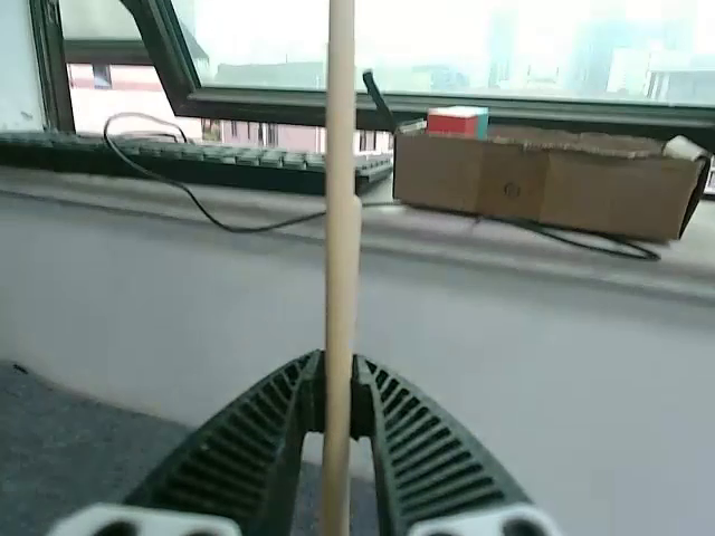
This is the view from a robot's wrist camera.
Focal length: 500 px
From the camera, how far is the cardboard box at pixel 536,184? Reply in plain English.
The cardboard box at pixel 536,184 lies at roughly 31.3 cm from the camera.
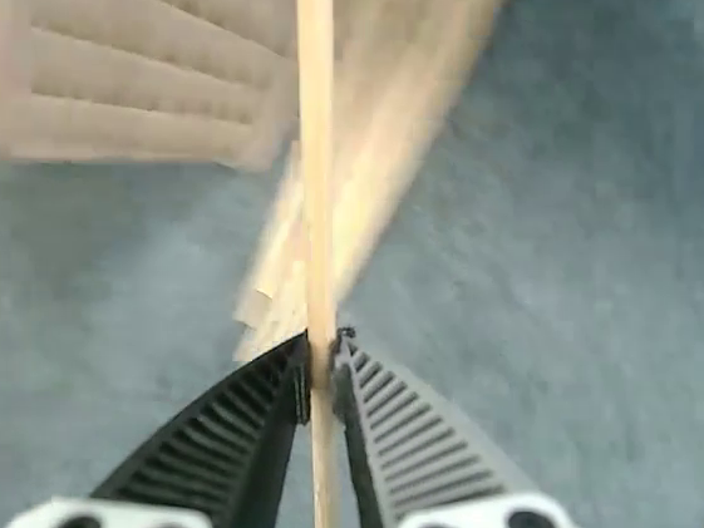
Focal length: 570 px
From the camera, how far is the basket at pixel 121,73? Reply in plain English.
The basket at pixel 121,73 lies at roughly 15.8 cm from the camera.
